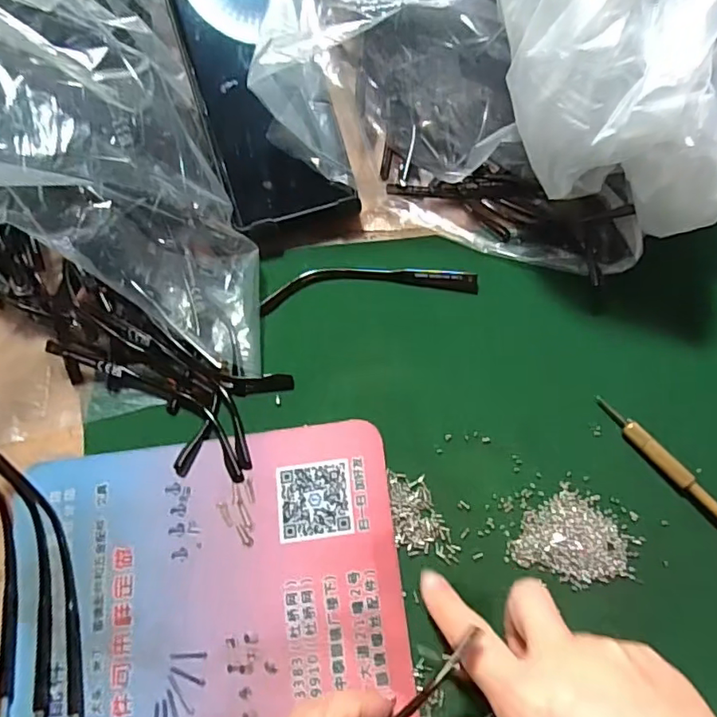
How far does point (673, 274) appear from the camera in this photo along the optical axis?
313 millimetres

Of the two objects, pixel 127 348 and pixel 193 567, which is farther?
pixel 127 348

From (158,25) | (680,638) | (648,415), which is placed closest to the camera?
(680,638)

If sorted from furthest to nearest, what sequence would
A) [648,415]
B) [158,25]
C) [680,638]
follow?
[158,25] > [648,415] > [680,638]

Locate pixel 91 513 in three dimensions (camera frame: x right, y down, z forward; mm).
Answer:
(-142, 83, 300)

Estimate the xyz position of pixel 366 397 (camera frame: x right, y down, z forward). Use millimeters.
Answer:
(5, 22, 309)

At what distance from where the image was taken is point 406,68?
1.127ft

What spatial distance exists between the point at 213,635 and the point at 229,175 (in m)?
0.254

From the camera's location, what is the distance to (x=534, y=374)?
305mm

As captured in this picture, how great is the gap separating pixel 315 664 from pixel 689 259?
29.9 centimetres

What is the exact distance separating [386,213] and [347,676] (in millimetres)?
259

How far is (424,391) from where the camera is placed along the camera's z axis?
30.8cm

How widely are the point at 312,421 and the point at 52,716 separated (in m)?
0.186

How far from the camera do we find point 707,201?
0.247 metres

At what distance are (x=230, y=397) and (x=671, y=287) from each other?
261 mm

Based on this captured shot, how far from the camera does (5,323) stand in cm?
34.2

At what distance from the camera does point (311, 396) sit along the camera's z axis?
315 mm

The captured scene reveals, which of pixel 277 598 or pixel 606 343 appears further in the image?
pixel 606 343

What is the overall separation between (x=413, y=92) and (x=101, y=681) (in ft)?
1.204

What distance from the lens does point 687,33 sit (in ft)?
0.739

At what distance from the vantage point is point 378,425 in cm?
30.2

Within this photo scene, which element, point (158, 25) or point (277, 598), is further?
point (158, 25)

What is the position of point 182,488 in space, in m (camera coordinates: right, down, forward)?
(-0.094, 0.070, 0.301)
